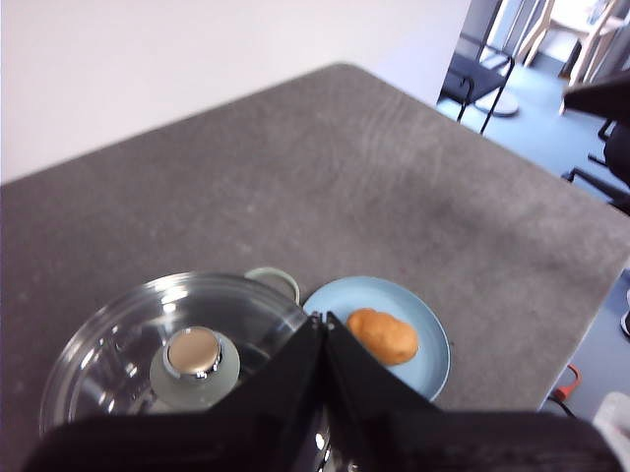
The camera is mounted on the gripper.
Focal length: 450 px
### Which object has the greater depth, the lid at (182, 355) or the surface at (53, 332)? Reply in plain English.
Of the lid at (182, 355) and the surface at (53, 332), the one sitting further away is the surface at (53, 332).

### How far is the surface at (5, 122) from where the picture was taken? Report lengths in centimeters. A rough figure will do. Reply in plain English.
The scene depth at the surface at (5, 122) is 67 centimeters.

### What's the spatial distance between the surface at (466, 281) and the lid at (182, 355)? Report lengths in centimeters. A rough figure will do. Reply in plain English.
The 3D distance between the surface at (466, 281) and the lid at (182, 355) comes to 48 centimeters.

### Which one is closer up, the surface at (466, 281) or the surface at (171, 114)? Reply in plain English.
Depth-wise, of the surface at (466, 281) and the surface at (171, 114), the nearer is the surface at (466, 281).

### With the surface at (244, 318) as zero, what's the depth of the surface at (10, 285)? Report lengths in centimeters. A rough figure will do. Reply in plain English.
Along the optical axis, the surface at (10, 285) is offset behind the surface at (244, 318) by 11 centimeters.

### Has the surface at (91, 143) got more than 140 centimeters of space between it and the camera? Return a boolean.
False

